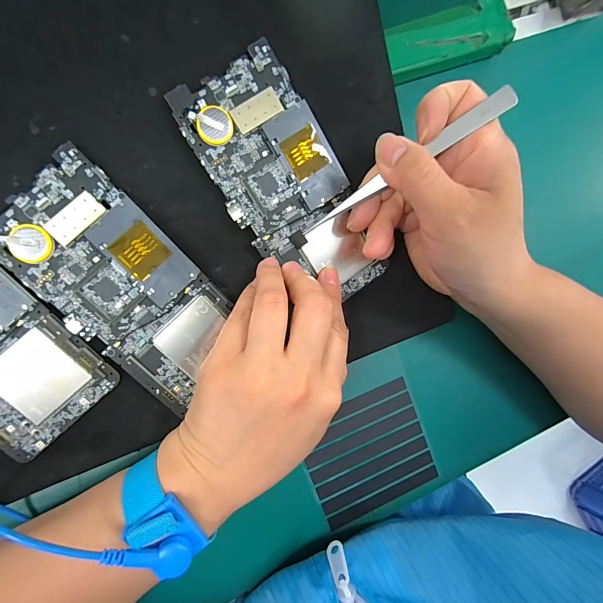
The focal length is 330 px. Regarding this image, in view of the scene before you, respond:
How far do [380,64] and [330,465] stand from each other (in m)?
0.276

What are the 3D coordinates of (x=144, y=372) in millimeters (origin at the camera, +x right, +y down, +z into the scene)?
(-95, 43, 192)

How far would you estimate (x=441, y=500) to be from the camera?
310 millimetres

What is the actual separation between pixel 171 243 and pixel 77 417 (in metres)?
0.116

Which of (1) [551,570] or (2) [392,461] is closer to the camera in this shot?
(1) [551,570]

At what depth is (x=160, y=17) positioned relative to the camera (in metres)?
0.184

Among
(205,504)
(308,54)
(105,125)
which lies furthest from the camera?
(308,54)

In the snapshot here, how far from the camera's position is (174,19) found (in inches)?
7.33

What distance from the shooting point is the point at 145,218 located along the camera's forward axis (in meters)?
0.186

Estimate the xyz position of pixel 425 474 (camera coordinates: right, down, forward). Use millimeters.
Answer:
(93, 132, 248)

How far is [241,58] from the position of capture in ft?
0.641

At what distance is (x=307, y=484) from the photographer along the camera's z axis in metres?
0.227

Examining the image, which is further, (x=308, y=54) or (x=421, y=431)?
(x=421, y=431)

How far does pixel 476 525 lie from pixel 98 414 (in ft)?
0.822

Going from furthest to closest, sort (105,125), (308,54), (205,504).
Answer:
(308,54) → (105,125) → (205,504)

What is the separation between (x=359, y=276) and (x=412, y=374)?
0.285 feet

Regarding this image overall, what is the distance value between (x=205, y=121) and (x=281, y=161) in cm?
4.8

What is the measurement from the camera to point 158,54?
0.188 m

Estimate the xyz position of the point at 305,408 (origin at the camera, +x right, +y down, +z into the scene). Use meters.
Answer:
(0.001, 0.054, 0.161)

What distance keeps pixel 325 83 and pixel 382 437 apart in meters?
0.247

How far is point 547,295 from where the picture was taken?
0.651ft

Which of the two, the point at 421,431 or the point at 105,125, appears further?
the point at 421,431

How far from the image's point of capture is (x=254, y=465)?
6.44 inches
